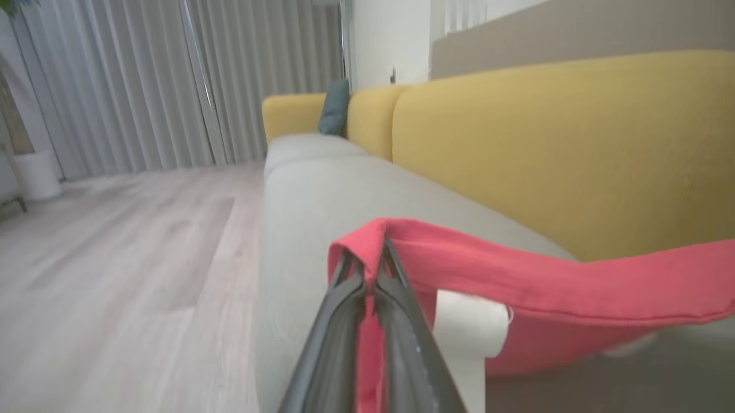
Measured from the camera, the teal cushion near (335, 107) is 212.5cm away.
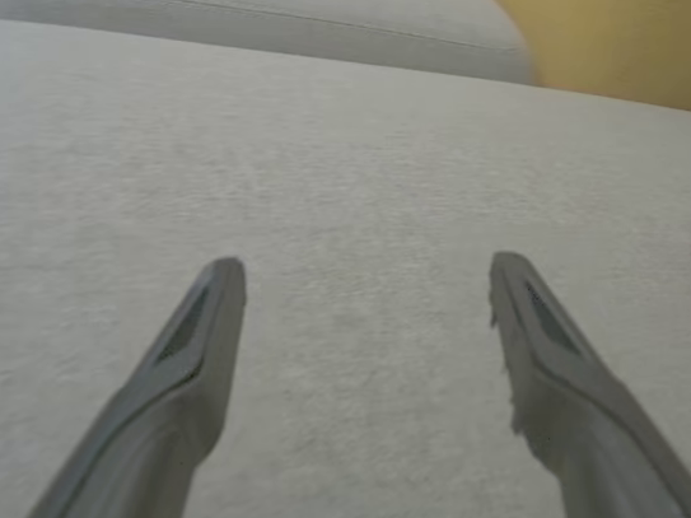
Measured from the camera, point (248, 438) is 17.1cm away.
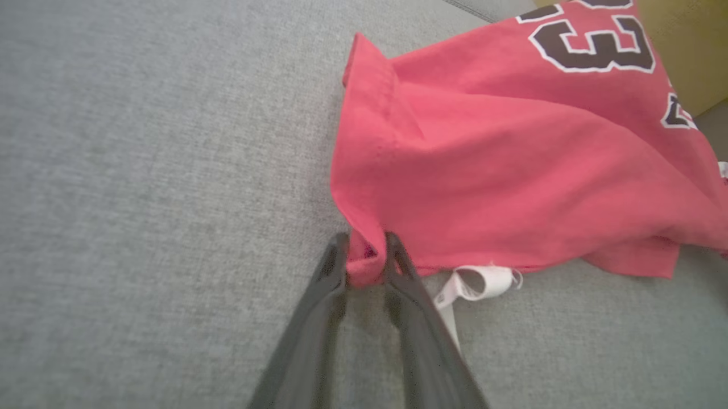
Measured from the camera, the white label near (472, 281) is 10.9cm away.
